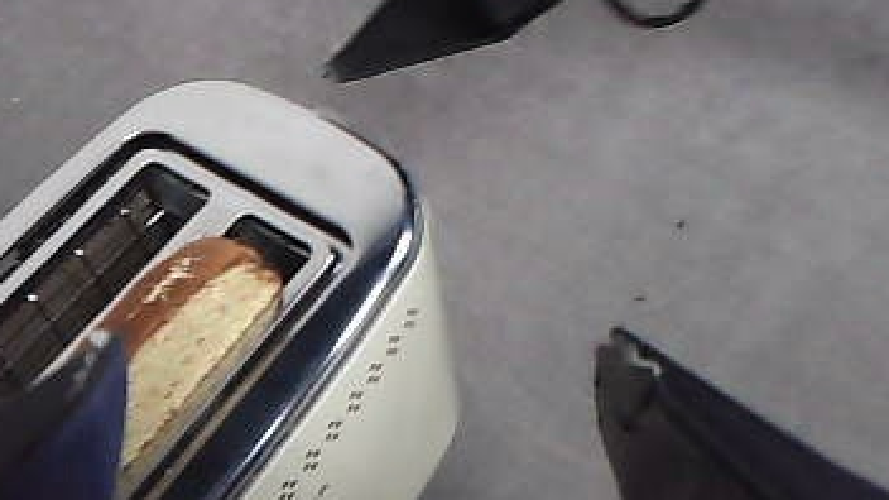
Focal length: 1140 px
[INFO] L/R of the toaster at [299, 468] w.r.t. gripper: left
[INFO] tool tip to the toaster along axis (inches): 9
